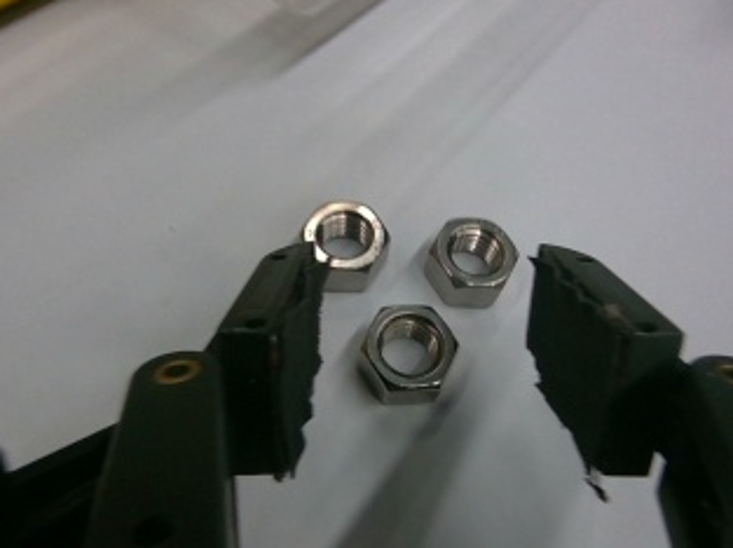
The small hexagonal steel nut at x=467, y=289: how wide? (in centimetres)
approximately 2.0cm
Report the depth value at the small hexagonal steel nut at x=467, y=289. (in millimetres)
approximately 127mm
